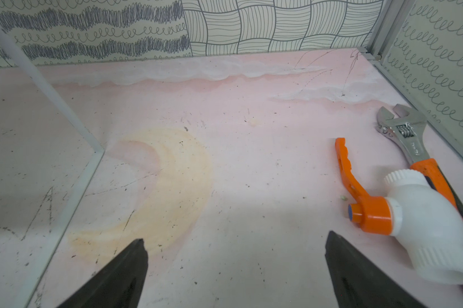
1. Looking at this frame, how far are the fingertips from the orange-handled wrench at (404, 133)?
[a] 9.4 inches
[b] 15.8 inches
a
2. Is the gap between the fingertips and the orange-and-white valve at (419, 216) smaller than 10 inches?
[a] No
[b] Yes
b
